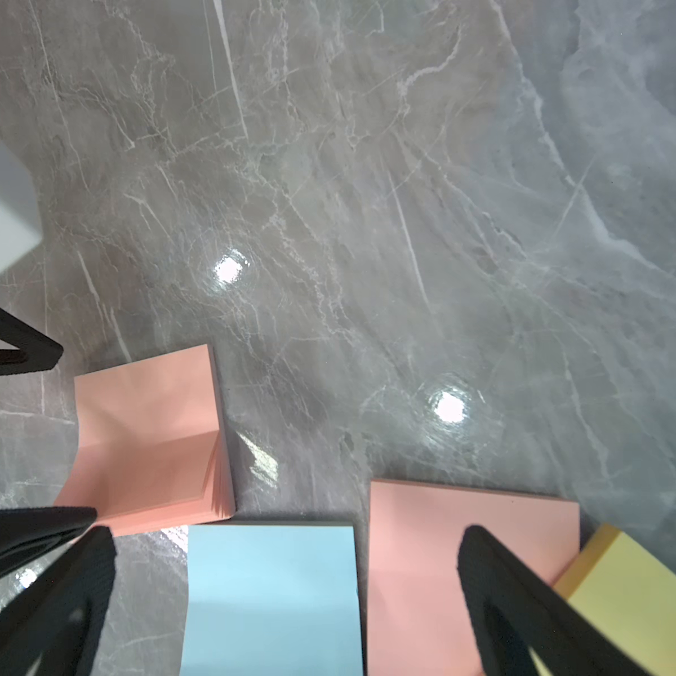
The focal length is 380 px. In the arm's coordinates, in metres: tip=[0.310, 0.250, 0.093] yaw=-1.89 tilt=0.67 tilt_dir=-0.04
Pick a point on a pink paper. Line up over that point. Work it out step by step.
Pink paper: at (150, 472)
Where the gripper would land: (327, 481)
Gap right in the image ≈ -0.077 m
Gap up in the image ≈ 0.004 m
Image right, in the arm's axes = (cos(yaw), sin(yaw)) = (cos(-1.89), sin(-1.89)) = (-0.314, -0.949)
Image up, in the arm's axes = (-sin(yaw), cos(yaw)) = (0.949, -0.314)
Move = gap right × image right + gap up × image up = -0.077 × (-0.314, -0.949) + 0.004 × (0.949, -0.314) = (0.028, 0.072) m
New position = tip + move = (0.310, 0.250) + (0.028, 0.072) = (0.338, 0.322) m
Distance to move = √(0.028² + 0.072²) = 0.077 m
Lined up before the move (within 0.02 m)? 0.077 ≥ 0.02, so no
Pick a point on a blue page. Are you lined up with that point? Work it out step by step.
Blue page: at (274, 583)
Where the gripper would land: (327, 481)
Gap right in the image ≈ -0.023 m
Gap up in the image ≈ -0.039 m
Image right, in the arm's axes = (cos(yaw), sin(yaw)) = (cos(-1.89), sin(-1.89)) = (-0.314, -0.949)
Image up, in the arm's axes = (-sin(yaw), cos(yaw)) = (0.949, -0.314)
Move = gap right × image right + gap up × image up = -0.023 × (-0.314, -0.949) + (-0.039) × (0.949, -0.314) = (-0.030, 0.034) m
New position = tip + move = (0.310, 0.250) + (-0.030, 0.034) = (0.280, 0.284) m
Distance to move = √((-0.030)² + 0.034²) = 0.045 m
Lined up (within 0.02 m)? 0.045 ≥ 0.02, so no
